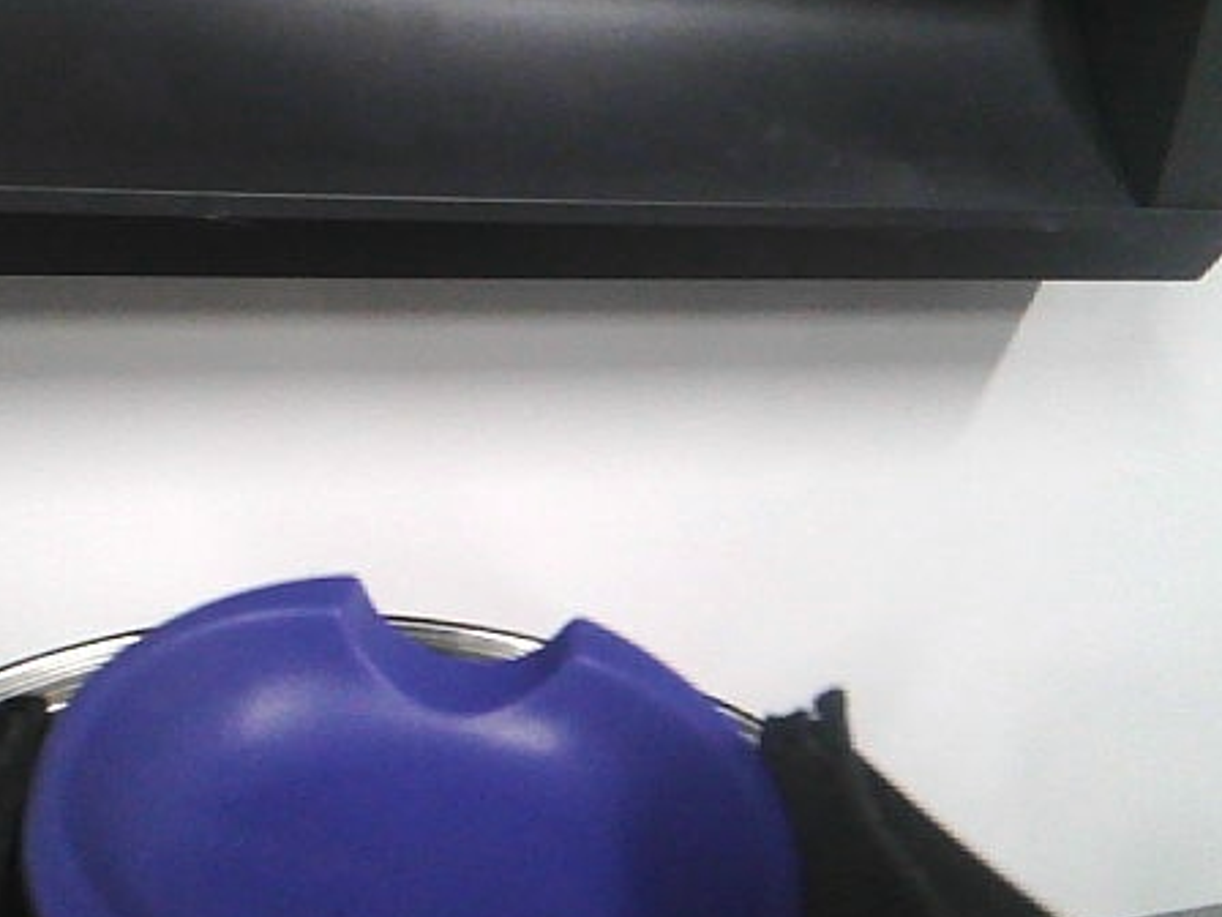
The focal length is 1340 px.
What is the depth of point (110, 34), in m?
0.34
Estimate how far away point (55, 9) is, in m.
0.33
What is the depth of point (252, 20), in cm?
34.9
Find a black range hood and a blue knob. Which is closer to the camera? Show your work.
Black range hood: pixel (628, 47), depth ≈ 38.0 cm
Blue knob: pixel (375, 880), depth ≈ 10.1 cm
Depths: 10.1 < 38.0
Closer to the camera: blue knob
